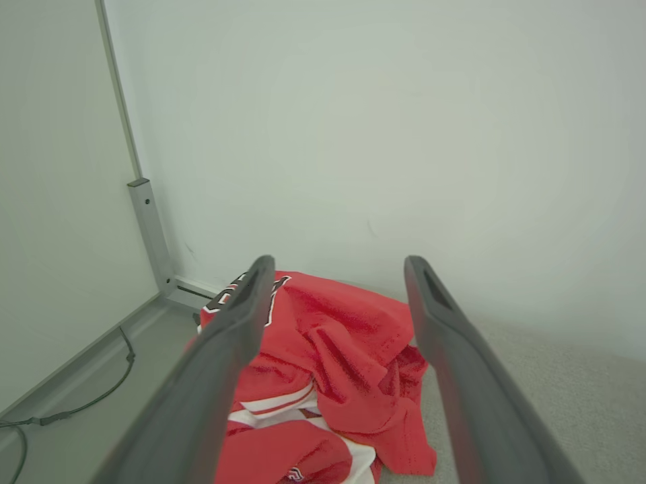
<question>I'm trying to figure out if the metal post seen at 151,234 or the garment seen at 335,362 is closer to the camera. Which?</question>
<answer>the garment</answer>
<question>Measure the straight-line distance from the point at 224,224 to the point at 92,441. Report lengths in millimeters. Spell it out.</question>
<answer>four hundred sixty millimetres</answer>
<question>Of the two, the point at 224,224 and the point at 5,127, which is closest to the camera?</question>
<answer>the point at 5,127</answer>
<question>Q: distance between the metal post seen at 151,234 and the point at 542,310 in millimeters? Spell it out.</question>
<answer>seven hundred sixty-three millimetres</answer>
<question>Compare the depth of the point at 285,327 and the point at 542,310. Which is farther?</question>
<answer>the point at 542,310</answer>
